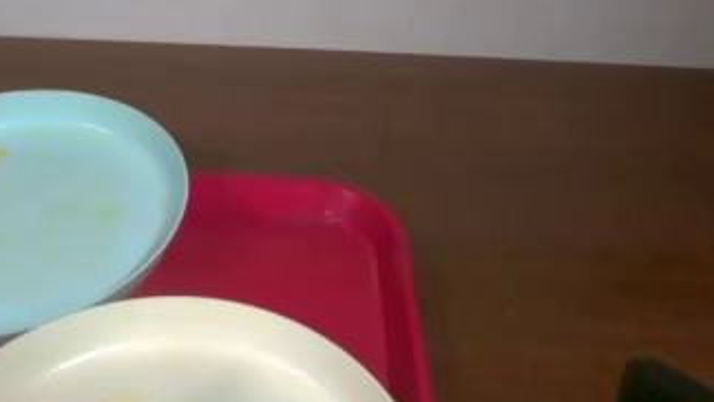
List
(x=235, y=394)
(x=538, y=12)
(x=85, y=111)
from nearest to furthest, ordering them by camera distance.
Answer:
(x=235, y=394)
(x=85, y=111)
(x=538, y=12)

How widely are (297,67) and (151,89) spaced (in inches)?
4.82

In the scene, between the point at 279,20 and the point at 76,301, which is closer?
the point at 76,301

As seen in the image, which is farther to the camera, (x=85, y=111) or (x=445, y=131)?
(x=445, y=131)

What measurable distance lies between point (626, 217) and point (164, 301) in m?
0.281

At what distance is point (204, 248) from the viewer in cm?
37.6

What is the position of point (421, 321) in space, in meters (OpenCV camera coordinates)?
(0.029, 0.057, 0.359)

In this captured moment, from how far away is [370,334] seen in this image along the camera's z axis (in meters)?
0.342

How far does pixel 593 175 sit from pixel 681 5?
0.741 ft

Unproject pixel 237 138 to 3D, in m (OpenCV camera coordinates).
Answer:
(-0.081, -0.043, 0.478)

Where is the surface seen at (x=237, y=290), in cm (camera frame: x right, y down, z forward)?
(-5.9, 4.4, 35.4)

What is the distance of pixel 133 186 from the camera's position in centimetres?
38.7

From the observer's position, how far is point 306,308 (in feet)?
1.150

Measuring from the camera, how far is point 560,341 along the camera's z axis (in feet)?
1.176

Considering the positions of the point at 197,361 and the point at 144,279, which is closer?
the point at 197,361

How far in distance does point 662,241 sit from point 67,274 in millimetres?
326

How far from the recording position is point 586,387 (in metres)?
0.336

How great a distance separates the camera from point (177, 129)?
48.1 centimetres

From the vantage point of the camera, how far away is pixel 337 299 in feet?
1.179

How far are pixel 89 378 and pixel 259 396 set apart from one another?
2.76 inches

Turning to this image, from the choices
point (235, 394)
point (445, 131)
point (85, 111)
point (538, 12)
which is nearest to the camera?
point (235, 394)

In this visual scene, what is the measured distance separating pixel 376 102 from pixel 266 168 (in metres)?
0.126

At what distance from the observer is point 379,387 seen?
290 mm
